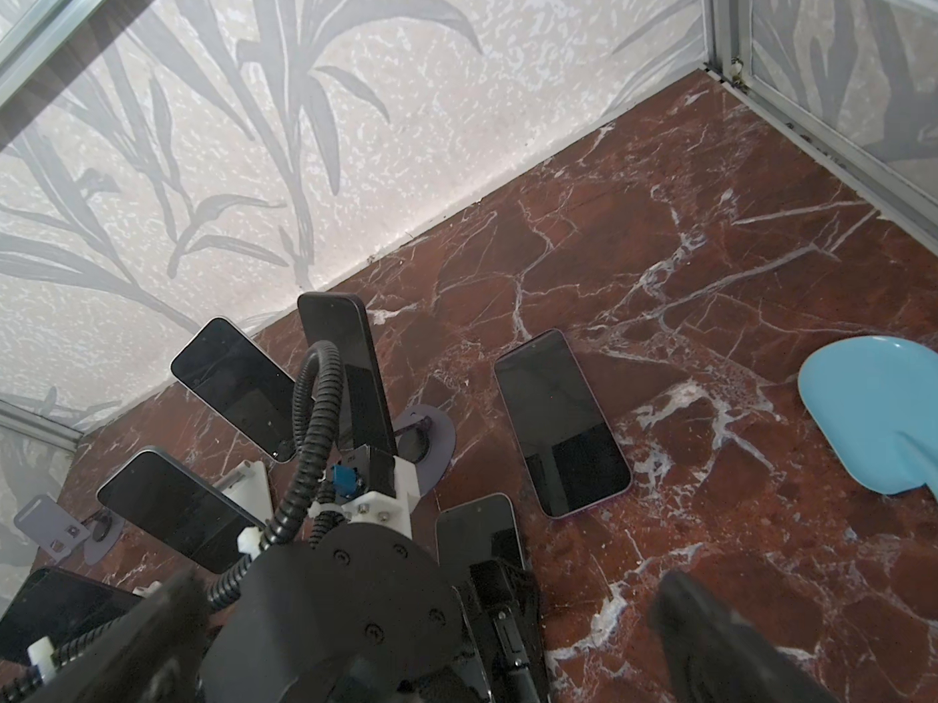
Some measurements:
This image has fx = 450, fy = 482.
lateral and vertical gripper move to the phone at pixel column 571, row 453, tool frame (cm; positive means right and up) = 11, -15
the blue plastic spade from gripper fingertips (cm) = 32
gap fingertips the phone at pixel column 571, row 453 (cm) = 28
